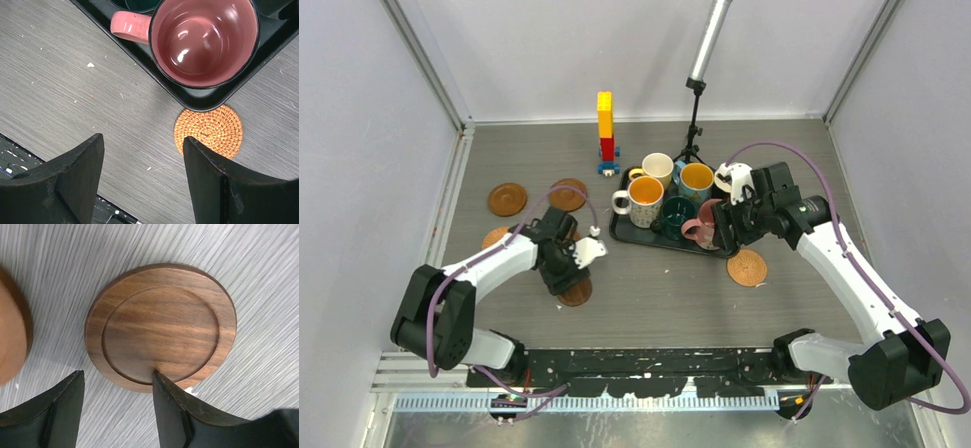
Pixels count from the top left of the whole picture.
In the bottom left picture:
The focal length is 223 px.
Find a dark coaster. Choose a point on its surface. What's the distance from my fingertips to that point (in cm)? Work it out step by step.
Where the fingertips would meet: at (117, 375), depth ~ 14.9 cm
Dark coaster: at (160, 321), depth ~ 11.8 cm
Ahead = object depth - fingertip depth = 11.8 - 14.9 = -3.1 cm
Right of the fingertips ~ 2.3 cm
Down from the fingertips ~ -3.2 cm
Total distance = sqrt(ahead**2 + right**2 + down**2) = sqrt((-3.1)**2 + 2.3**2 + (-3.2)**2) = 5.0 cm
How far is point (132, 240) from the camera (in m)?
0.107
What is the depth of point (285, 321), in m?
0.131
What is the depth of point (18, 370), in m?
0.145
